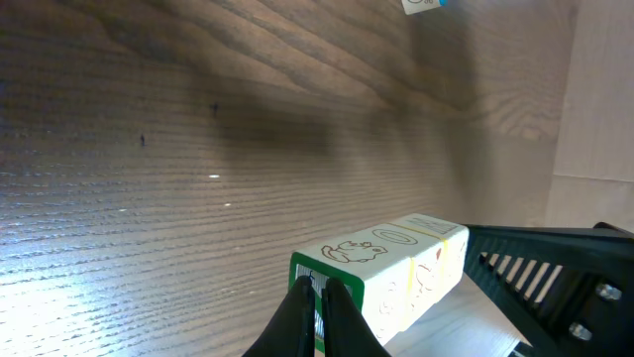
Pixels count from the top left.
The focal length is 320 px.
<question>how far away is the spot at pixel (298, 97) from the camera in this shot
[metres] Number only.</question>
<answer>0.200</answer>
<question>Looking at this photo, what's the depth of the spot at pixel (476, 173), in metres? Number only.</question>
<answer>0.417</answer>
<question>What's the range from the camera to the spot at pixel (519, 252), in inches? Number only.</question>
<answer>5.8</answer>
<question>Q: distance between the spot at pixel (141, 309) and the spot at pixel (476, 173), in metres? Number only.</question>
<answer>0.400</answer>
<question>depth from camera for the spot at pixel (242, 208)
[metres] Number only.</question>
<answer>0.183</answer>
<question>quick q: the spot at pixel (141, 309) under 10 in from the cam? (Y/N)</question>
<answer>Y</answer>
